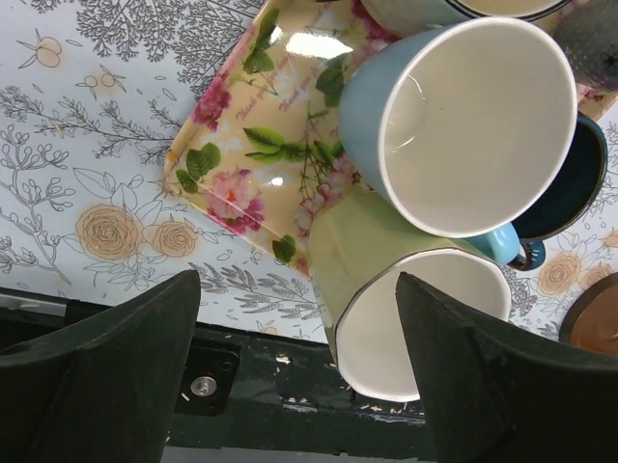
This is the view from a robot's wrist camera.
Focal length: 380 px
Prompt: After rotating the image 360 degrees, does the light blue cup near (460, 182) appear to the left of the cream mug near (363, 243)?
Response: no

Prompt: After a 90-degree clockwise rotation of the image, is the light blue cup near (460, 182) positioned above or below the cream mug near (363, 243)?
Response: below

